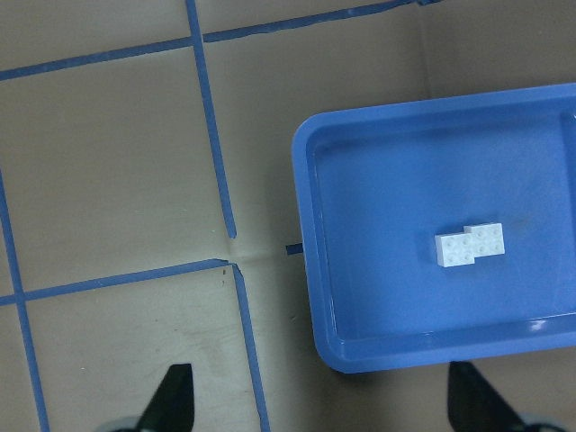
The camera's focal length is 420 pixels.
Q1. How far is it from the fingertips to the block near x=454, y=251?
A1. Around 12.4 in to the block near x=454, y=251.

